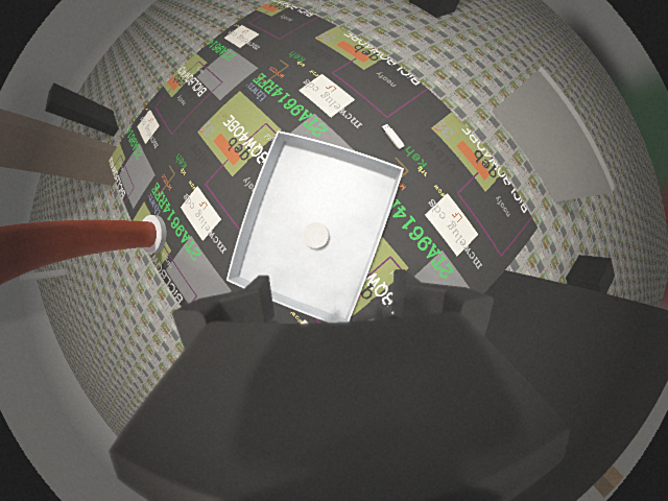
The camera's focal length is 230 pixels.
d(the cap at (x=315, y=235), the tray at (x=303, y=199)): 71 millimetres.
the USB stick at (x=392, y=137) depth: 375 millimetres.
camera depth of the spot at (x=317, y=58): 384 millimetres.
viewer distance to the tray at (x=303, y=199): 400 millimetres.
the cap at (x=315, y=235) range from camera: 382 millimetres.
the spot at (x=571, y=317) distance from viewpoint: 294 millimetres.
